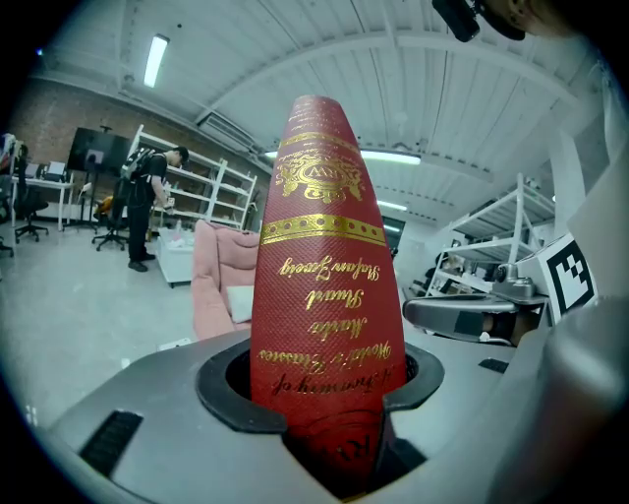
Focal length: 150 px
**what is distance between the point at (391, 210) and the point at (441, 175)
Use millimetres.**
2822 mm

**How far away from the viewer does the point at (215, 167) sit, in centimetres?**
288.2 cm

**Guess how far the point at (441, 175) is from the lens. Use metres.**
2.263 m

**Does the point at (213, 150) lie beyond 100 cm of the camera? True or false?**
true

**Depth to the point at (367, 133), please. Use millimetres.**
2064 mm

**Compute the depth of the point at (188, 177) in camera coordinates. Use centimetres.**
250.1 cm

